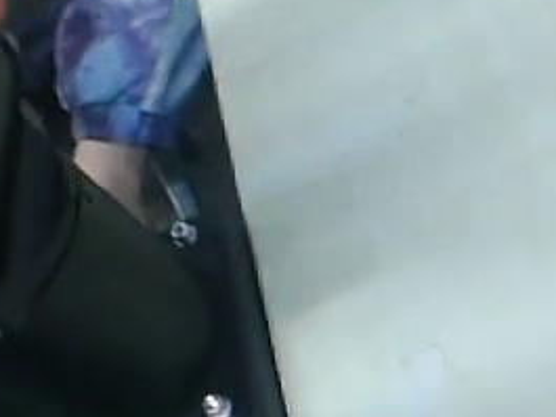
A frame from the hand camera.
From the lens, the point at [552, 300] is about 330 mm away.
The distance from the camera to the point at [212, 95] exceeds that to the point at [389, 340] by 104 mm.
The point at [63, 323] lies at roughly 290 mm from the camera.
